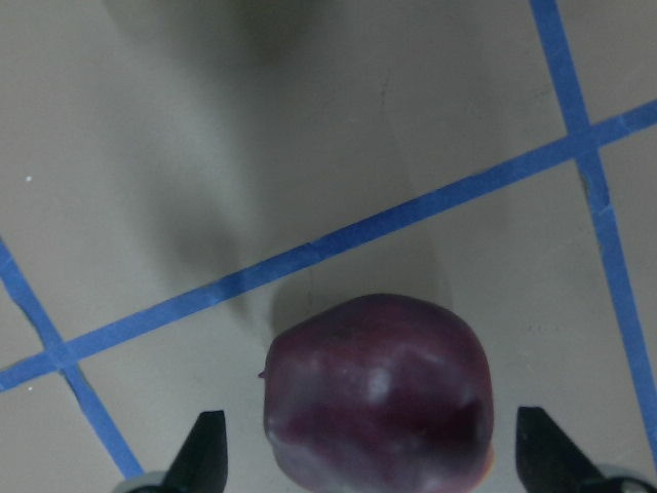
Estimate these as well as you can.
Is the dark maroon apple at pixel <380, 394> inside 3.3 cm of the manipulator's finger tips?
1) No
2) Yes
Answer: 2
